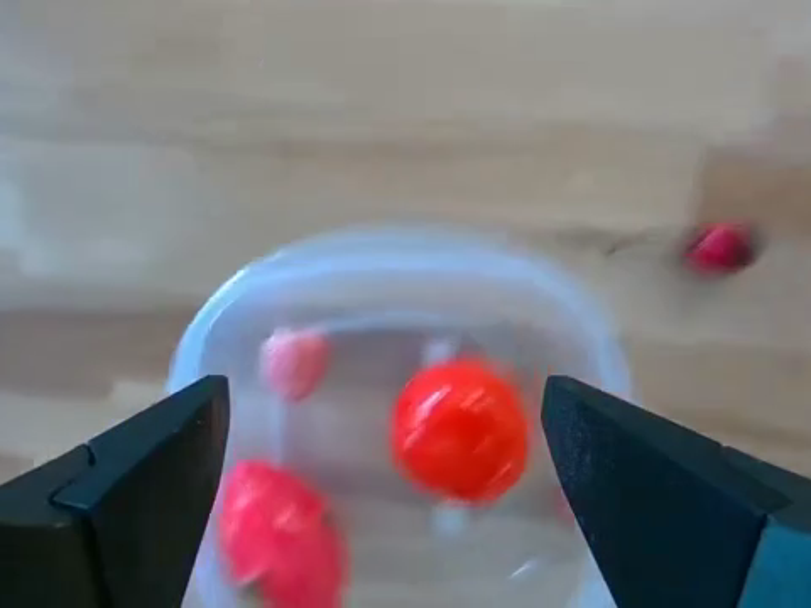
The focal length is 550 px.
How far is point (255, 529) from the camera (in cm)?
22.4
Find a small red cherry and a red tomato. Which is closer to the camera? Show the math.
Small red cherry: pixel (722, 250), depth: about 23.0 cm
Red tomato: pixel (458, 424), depth: about 20.6 cm
Depths: 20.6 < 23.0
Answer: red tomato
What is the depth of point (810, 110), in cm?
22.3
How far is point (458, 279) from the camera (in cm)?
24.4
